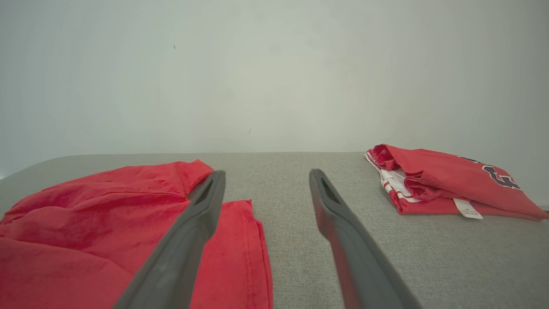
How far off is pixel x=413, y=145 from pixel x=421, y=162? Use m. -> 0.364 meters
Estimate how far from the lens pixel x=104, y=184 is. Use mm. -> 255 millimeters
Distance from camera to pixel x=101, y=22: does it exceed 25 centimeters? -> yes
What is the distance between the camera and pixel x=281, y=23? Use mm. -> 526 millimeters
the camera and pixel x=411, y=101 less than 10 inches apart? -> no
